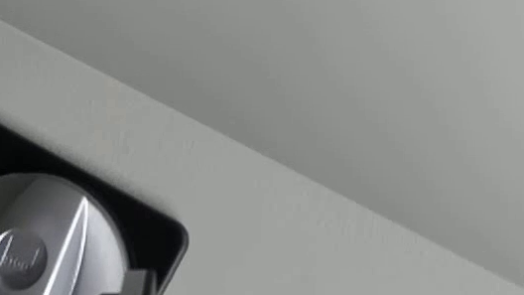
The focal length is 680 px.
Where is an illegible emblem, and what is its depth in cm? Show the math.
Pixel: (17, 259)
Opposite edges: (20, 229), (20, 289)
Size in pixels = 289 - 229 = 60 px
Real size ≈ 2.0 cm
Depth = focal length * real size / size in pixels = 680 * 2.0 / 60 = 22.7 cm
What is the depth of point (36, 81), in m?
0.24
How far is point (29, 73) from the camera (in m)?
0.24
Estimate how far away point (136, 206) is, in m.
0.23
